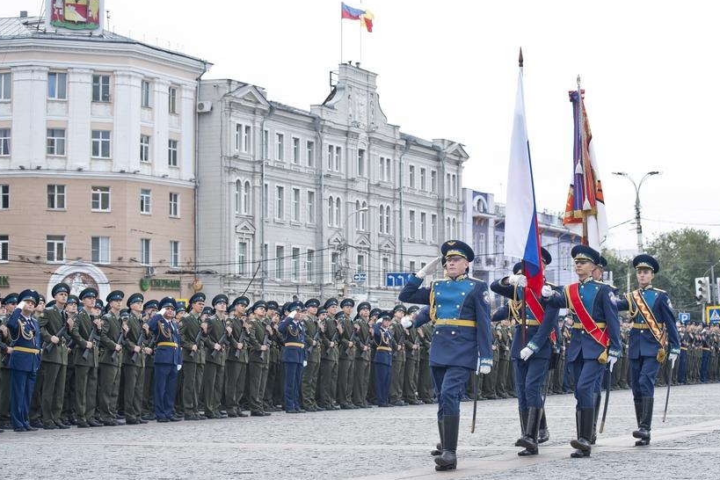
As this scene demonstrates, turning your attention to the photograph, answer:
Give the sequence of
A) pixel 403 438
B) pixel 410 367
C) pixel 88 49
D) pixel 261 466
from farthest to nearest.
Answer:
1. pixel 88 49
2. pixel 410 367
3. pixel 403 438
4. pixel 261 466

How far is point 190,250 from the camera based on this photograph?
56457 millimetres

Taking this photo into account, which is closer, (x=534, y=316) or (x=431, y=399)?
(x=534, y=316)

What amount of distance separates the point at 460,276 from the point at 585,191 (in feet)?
16.3

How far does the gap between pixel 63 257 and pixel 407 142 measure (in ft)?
72.6

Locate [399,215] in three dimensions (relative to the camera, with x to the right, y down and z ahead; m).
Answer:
(2.11, -1.29, 67.92)

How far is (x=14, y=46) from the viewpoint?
2070 inches

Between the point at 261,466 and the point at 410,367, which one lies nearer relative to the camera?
the point at 261,466

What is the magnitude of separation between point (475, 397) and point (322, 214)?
49.9 meters

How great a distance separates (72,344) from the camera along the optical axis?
1822 centimetres

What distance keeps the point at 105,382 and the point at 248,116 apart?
39.3 m

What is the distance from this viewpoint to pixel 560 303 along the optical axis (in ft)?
40.5

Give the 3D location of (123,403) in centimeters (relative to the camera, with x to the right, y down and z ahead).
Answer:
(-361, 249, 1948)

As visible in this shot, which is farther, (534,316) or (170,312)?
(170,312)

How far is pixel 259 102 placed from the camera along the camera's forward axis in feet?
188

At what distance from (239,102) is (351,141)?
362 inches

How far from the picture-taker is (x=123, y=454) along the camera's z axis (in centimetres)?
1303

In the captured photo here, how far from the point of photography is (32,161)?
5281 centimetres

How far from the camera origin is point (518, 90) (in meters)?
13.5

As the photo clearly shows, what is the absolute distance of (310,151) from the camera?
202 ft

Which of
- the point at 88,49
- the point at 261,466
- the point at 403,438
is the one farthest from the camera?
the point at 88,49

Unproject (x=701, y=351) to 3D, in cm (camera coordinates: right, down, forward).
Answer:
(1088, 355, 4056)

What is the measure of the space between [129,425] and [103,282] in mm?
34631
